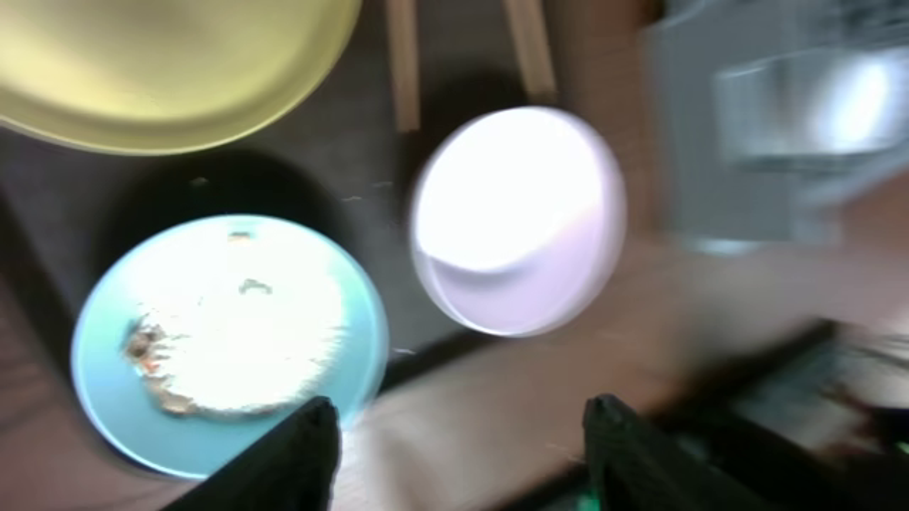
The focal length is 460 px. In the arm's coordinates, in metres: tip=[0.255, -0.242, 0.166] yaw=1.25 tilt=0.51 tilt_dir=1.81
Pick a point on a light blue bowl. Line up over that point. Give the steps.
Light blue bowl: pixel (185, 446)
Spot straight below the gripper: (330, 272)
Offset right in the picture ≈ -0.068 m
Offset up in the picture ≈ -0.076 m
Picture right, in the arm's axes = (cos(yaw), sin(yaw)) = (cos(1.25), sin(1.25)) = (0.315, 0.949)
Picture up, in the arm's axes = (-sin(yaw), cos(yaw)) = (-0.949, 0.315)
Move = offset right * picture right + offset up * picture up = -0.068 * (0.315, 0.949) + (-0.076) * (-0.949, 0.315) = (0.051, -0.088) m
Target = tip + move = (0.255, -0.242) + (0.051, -0.088) = (0.306, -0.330) m
Distance to move = sqrt(0.051^2 + (-0.088)^2) = 0.102 m
Lined up before the move (within 0.02 m)? 0.102 >= 0.02, so no
